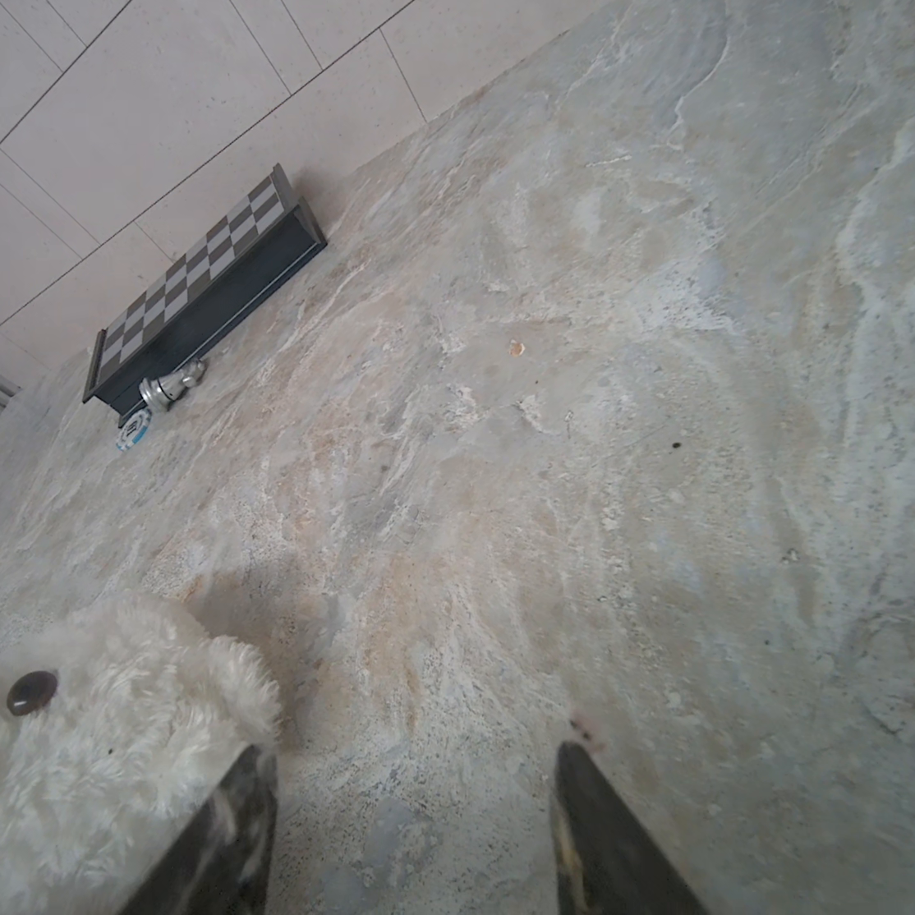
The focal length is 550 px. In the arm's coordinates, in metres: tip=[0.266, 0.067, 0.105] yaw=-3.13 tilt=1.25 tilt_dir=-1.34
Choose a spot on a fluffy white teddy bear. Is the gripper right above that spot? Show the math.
Fluffy white teddy bear: pixel (28, 814)
Going straight down, the gripper lands at: (582, 855)
Gap right in the picture ≈ -0.146 m
Gap up in the picture ≈ 0.013 m
Picture right, in the arm's axes = (cos(yaw), sin(yaw)) = (cos(-3.13), sin(-3.13)) = (-1.000, -0.012)
Picture up, in the arm's axes = (-sin(yaw), cos(yaw)) = (0.012, -1.000)
Move = gap right × picture right + gap up × picture up = -0.146 × (-1.000, -0.012) + 0.013 × (0.012, -1.000) = (0.146, -0.011) m
New position = tip + move = (0.266, 0.067) + (0.146, -0.011) = (0.412, 0.056) m
Distance to move = √(0.146² + (-0.011)²) = 0.146 m
Lined up (within 0.02 m)? 0.146 ≥ 0.02, so no
